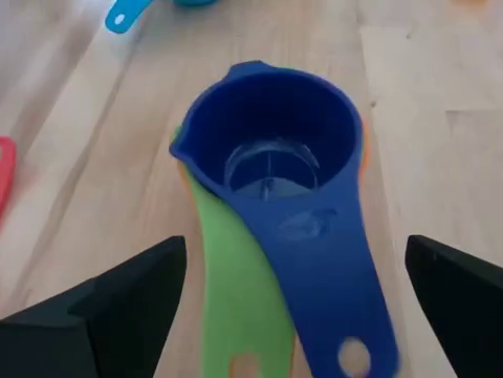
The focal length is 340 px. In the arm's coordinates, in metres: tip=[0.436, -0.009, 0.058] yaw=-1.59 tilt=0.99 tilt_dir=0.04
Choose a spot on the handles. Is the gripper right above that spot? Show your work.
Handles: pixel (312, 284)
Spot straight below the gripper: (295, 256)
Error right in the picture ≈ 0.006 m
Error up in the picture ≈ -0.009 m
Picture right, in the arm's axes = (cos(yaw), sin(yaw)) = (cos(-1.59), sin(-1.59)) = (-0.019, -1.000)
Picture up, in the arm's axes = (-sin(yaw), cos(yaw)) = (1.000, -0.019)
Move = error right × picture right + error up × picture up = 0.006 × (-0.019, -1.000) + (-0.009) × (1.000, -0.019) = (-0.009, -0.006) m
Target = tip + move = (0.436, -0.009) + (-0.009, -0.006) = (0.427, -0.015) m
Length of the move = √((-0.009)² + (-0.006)²) = 0.011 m
Lined up (within 0.02 m)? 0.011 < 0.02, so yes
